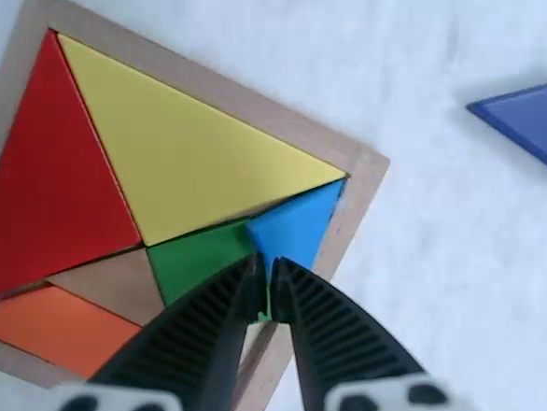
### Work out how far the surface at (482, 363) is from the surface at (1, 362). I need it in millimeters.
approximately 178 mm

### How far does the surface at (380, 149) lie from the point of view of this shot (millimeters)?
approximately 151 mm

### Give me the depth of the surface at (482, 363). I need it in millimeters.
approximately 167 mm

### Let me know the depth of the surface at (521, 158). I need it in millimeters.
approximately 153 mm

